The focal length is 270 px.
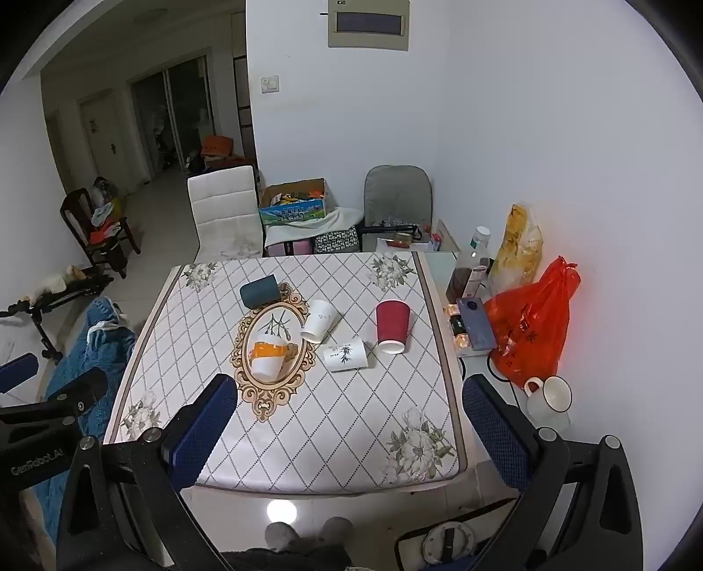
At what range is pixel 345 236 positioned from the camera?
1.388 meters

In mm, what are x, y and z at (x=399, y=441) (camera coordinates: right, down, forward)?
(103, 288, 483)

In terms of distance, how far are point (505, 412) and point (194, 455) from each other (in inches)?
4.38

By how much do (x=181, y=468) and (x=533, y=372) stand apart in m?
0.672

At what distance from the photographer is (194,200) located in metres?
1.261

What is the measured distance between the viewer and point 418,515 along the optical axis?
861 mm

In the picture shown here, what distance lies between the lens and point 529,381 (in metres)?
0.508

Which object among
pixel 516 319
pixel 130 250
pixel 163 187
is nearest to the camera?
pixel 516 319

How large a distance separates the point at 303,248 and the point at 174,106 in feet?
13.611

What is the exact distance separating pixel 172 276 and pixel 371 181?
1.100 metres

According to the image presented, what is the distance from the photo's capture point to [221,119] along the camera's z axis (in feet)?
10.124

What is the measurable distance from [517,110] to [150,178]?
5.351 meters

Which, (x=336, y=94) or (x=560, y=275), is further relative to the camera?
(x=336, y=94)

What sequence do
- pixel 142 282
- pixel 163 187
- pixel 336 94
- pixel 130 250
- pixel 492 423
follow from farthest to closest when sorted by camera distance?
pixel 163 187, pixel 130 250, pixel 142 282, pixel 336 94, pixel 492 423

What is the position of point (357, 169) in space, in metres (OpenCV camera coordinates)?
(0.049, -0.716, 1.371)

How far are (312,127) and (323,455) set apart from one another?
1.401 meters

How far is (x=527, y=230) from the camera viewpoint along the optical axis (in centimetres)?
52.9

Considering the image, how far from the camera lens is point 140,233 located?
2.399m

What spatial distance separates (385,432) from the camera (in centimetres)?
49.8

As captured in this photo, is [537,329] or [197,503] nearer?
[537,329]

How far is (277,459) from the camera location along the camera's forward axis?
0.453m

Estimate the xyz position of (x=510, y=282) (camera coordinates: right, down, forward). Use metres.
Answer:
(0.444, -0.045, 0.642)

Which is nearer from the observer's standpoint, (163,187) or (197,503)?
(197,503)
